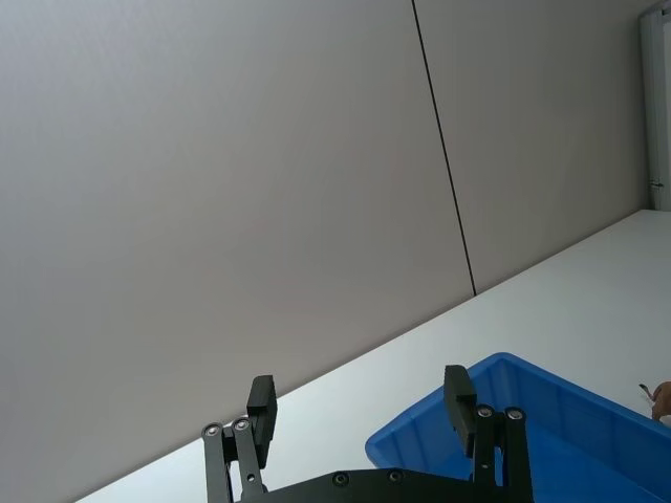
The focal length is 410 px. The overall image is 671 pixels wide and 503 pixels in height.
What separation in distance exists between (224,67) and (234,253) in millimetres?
220

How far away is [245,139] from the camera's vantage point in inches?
19.69

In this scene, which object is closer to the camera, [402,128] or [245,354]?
[245,354]

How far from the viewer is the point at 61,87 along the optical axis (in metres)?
0.421

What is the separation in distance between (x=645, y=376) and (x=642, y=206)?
19.99 inches

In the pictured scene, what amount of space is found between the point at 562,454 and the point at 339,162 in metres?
0.402

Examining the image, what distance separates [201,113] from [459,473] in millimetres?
461

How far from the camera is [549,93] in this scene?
2.179 ft

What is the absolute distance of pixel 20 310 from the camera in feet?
1.422

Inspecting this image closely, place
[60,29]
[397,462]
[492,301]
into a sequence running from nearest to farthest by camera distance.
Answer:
1. [397,462]
2. [60,29]
3. [492,301]

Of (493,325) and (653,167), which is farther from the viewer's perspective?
(653,167)

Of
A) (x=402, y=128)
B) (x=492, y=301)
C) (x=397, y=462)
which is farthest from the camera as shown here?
(x=492, y=301)

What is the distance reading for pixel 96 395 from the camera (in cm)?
47.5

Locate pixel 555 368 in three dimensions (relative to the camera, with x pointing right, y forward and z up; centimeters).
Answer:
(25.1, 47.2, -14.2)

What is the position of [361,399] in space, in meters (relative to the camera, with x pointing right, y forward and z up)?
(0.030, 0.515, -0.193)

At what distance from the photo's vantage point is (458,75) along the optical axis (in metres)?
0.600

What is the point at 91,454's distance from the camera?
1.583ft

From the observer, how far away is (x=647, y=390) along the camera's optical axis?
1.338 ft

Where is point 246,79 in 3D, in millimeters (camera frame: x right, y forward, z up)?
(-107, 490, 198)

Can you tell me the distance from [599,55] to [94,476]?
0.960 m

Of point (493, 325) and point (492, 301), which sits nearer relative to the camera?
point (493, 325)

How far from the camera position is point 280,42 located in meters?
0.499

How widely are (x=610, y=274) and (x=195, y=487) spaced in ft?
2.083
